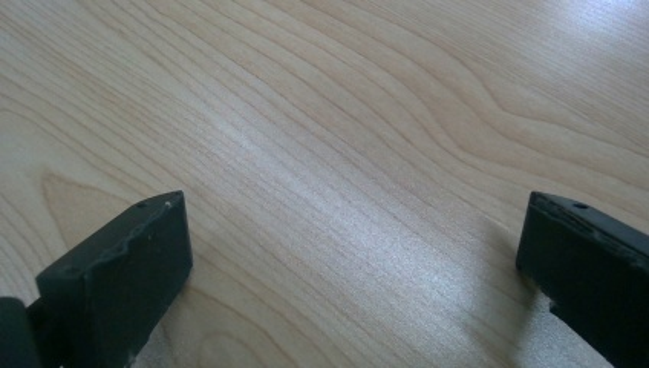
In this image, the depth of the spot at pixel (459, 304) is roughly 93mm.
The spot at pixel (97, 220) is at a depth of 104mm.
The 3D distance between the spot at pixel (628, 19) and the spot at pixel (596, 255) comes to 141mm.
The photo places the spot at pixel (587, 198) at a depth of 107mm.
